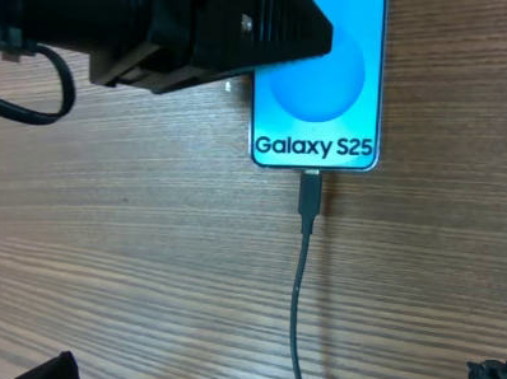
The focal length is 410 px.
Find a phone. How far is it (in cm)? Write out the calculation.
Location: (316, 94)
Opposite edges: (255, 79), (381, 86)
Size in pixels = √((381 - 255)² + (86 - 79)²) = 126 px
Physical size ≈ 7.1 cm
Depth = focal length × physical size / size in pixels = 410 × 7.1 / 126 = 23.1 cm
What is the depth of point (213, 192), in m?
0.277
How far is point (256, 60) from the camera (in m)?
0.175
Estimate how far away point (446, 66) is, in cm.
21.1
